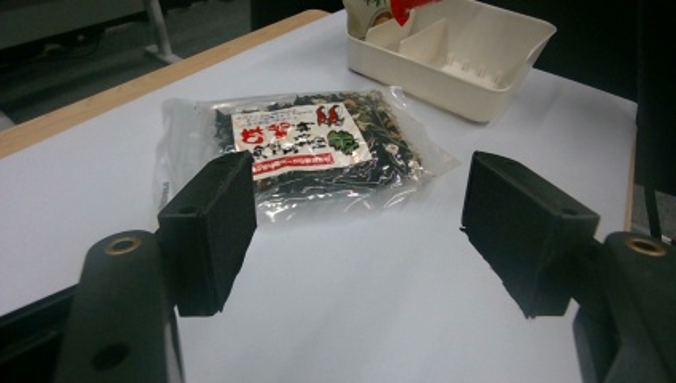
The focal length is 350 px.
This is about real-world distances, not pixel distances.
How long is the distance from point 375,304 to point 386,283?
0.020 meters

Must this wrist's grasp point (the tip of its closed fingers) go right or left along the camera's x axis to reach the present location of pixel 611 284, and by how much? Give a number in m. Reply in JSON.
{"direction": "right", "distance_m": 0.045}

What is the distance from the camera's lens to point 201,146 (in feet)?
1.068

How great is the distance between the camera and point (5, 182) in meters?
0.296

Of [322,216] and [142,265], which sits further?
[322,216]

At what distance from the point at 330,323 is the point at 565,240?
189 mm

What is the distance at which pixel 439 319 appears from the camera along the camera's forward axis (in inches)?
9.65

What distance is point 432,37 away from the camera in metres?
0.489

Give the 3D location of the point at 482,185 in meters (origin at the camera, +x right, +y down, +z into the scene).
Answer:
(0.041, -0.002, 0.097)

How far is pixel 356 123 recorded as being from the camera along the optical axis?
355mm

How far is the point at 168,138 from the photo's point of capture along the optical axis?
0.345 m

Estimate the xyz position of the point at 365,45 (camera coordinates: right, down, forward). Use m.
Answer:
(0.036, -0.186, 0.439)

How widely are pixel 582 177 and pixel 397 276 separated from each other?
25.4 cm

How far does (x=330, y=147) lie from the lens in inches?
12.89

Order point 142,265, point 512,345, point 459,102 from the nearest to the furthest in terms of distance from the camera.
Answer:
point 142,265, point 512,345, point 459,102

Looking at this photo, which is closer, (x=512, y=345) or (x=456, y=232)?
(x=512, y=345)

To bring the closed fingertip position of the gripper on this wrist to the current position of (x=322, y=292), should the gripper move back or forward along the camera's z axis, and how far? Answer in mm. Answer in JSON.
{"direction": "forward", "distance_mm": 144}

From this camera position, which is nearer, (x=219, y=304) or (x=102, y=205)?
(x=219, y=304)

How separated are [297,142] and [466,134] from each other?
0.677ft

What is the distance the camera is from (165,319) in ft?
0.177

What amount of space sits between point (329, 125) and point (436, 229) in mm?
144

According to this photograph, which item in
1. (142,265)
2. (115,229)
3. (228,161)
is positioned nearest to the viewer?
(142,265)

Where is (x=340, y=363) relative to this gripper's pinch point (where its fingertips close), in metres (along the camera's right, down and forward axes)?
(-0.003, 0.113, 0.111)

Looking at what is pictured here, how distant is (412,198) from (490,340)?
0.445 feet

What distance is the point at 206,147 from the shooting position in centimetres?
32.4

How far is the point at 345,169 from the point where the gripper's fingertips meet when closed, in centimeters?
20.5

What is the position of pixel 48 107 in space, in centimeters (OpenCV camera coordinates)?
(-118.9, -34.6, 141.1)
